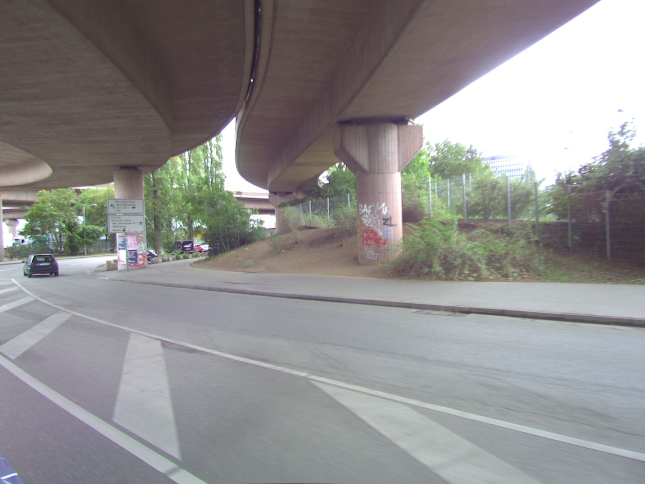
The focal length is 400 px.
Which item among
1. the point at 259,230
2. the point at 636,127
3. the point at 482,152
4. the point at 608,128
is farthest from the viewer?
the point at 482,152

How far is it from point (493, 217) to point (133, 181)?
76.2 feet

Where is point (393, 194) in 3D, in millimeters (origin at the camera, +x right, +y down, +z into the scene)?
(3040, -2004, 17559)

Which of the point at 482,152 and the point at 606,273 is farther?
the point at 482,152

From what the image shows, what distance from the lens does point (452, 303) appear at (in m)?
9.03

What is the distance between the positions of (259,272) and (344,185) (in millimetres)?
27142

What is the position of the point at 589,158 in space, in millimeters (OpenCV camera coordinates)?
(8424, -2582, 13334)

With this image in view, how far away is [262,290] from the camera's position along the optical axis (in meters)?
12.8

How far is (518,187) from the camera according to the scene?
1827cm

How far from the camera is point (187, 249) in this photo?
5288cm

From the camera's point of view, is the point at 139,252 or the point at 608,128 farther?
the point at 139,252

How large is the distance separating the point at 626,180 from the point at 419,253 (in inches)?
253

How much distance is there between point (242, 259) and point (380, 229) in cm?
1099

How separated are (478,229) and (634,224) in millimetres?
5824

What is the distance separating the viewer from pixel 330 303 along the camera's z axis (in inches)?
405

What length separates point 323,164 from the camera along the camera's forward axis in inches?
1282

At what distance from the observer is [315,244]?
2342 centimetres

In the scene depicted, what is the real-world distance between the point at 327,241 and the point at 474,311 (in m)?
15.0

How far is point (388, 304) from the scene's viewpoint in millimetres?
9928

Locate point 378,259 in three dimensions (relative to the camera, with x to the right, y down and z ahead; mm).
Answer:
(2383, 754, 17520)

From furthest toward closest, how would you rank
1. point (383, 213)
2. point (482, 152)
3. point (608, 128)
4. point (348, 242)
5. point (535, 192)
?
point (482, 152) > point (348, 242) > point (383, 213) > point (535, 192) > point (608, 128)

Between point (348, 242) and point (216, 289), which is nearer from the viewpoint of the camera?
point (216, 289)

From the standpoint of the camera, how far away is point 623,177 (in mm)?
13368
